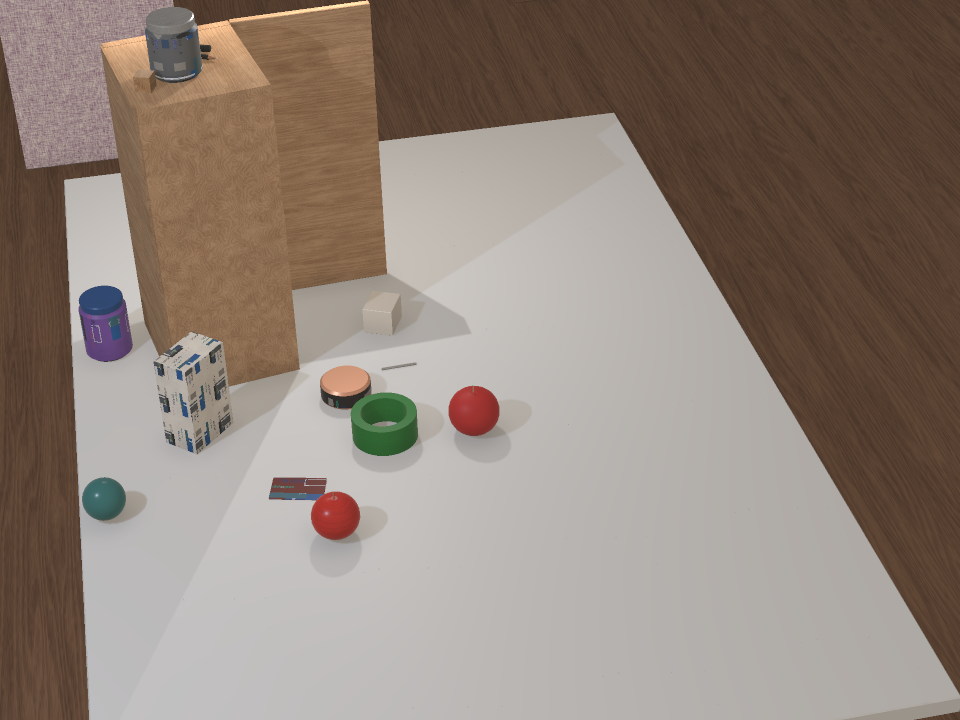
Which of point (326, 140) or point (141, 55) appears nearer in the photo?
point (141, 55)

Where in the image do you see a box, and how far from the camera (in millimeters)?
(193, 392), 2826 millimeters

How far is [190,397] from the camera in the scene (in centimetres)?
282.3

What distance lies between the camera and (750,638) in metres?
2.516

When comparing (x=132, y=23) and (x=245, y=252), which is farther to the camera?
(x=132, y=23)

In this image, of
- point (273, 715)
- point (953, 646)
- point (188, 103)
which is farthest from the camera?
point (953, 646)

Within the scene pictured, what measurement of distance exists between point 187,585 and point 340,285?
82.3 cm

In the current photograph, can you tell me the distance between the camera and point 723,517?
2.730m

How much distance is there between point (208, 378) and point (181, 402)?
0.189ft

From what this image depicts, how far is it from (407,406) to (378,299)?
0.320 metres

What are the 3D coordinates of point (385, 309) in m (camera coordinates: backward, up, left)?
(-3.129, 0.088, 0.166)

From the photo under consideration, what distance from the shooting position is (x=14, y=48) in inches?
188.66

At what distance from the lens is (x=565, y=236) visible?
3.407m

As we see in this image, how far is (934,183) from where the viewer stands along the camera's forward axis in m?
4.824

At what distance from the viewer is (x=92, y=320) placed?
3049mm

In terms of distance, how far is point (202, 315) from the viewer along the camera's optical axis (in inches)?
115.72

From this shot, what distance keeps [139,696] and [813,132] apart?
10.425ft

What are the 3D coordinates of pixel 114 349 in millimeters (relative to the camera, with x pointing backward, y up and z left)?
(-3087, 18, 632)
